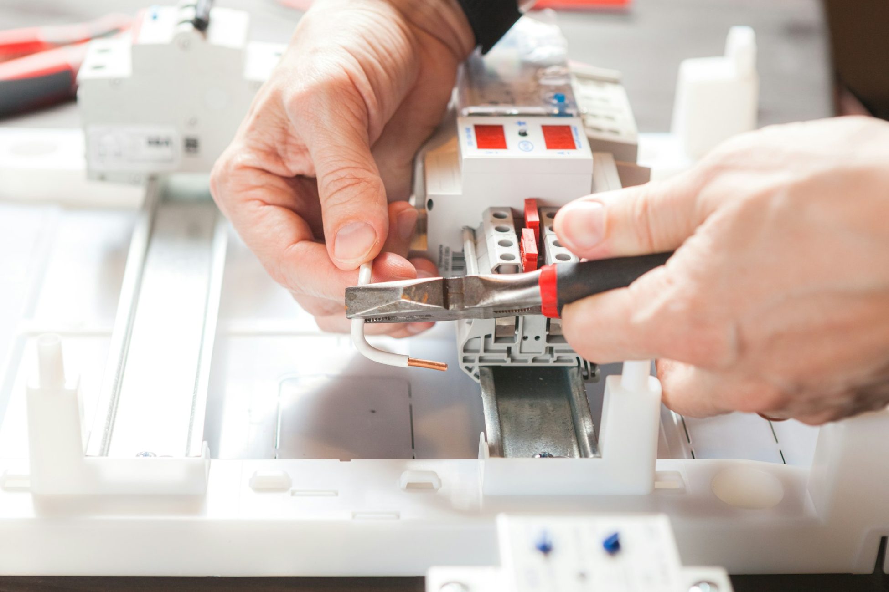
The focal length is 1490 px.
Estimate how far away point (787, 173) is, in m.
0.395
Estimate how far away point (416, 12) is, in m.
0.601
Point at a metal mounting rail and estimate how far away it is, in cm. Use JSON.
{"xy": [164, 328], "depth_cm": 55.3}
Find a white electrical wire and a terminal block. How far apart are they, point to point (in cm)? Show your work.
White electrical wire: pixel (380, 353), depth ≈ 48.5 cm
Terminal block: pixel (514, 329), depth ≈ 48.9 cm
Gap in the image plane ≈ 4.4 cm
Depth gap = 48.9 - 48.5 = 0.4 cm
Distance = √(gap in the image plane² + depth gap²) = √(4.4² + 0.4²) = 4.4 cm
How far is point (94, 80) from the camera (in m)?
0.625
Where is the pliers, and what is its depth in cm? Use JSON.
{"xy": [495, 293], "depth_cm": 45.2}
